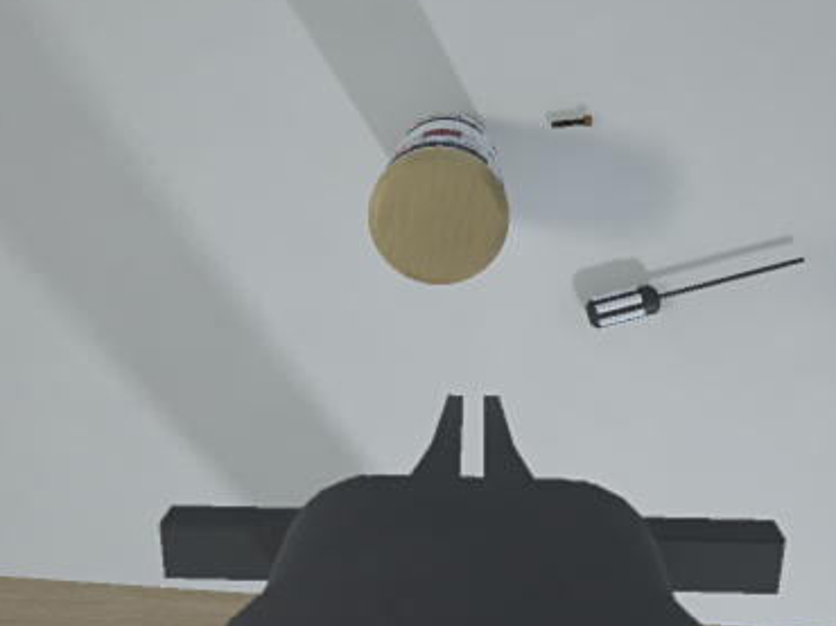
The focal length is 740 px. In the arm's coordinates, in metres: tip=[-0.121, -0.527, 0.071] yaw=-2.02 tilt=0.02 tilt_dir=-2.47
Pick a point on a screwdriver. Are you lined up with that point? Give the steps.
Screwdriver: pixel (649, 299)
Where the gripper would land: (470, 261)
Error right in the image ~ 0.100 m
Error up in the image ~ -0.056 m
Image right, in the arm's axes = (cos(yaw), sin(yaw)) = (cos(-2.02), sin(-2.02)) = (-0.434, -0.901)
Image up, in the arm's axes = (-sin(yaw), cos(yaw)) = (0.901, -0.434)
Move = error right * image right + error up * image up = 0.100 * (-0.434, -0.901) + (-0.056) * (0.901, -0.434) = (-0.094, -0.066) m
New position = tip + move = (-0.121, -0.527) + (-0.094, -0.066) = (-0.215, -0.593) m
Length of the move = sqrt((-0.094)**2 + (-0.066)**2) = 0.115 m
Lined up (within 0.02 m)? 0.115 >= 0.02, so no
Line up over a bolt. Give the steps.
Bolt: pixel (572, 123)
Where the gripper would land: (470, 261)
Error right in the image ~ 0.054 m
Error up in the image ~ 0.037 m
Image right, in the arm's axes = (cos(yaw), sin(yaw)) = (cos(-2.02), sin(-2.02)) = (-0.434, -0.901)
Image up, in the arm's axes = (-sin(yaw), cos(yaw)) = (0.901, -0.434)
Move = error right * image right + error up * image up = 0.054 * (-0.434, -0.901) + 0.037 * (0.901, -0.434) = (0.010, -0.065) m
New position = tip + move = (-0.121, -0.527) + (0.010, -0.065) = (-0.111, -0.592) m
Length of the move = sqrt(0.010**2 + (-0.065)**2) = 0.066 m
Lined up before the move (within 0.02 m)? 0.066 >= 0.02, so no
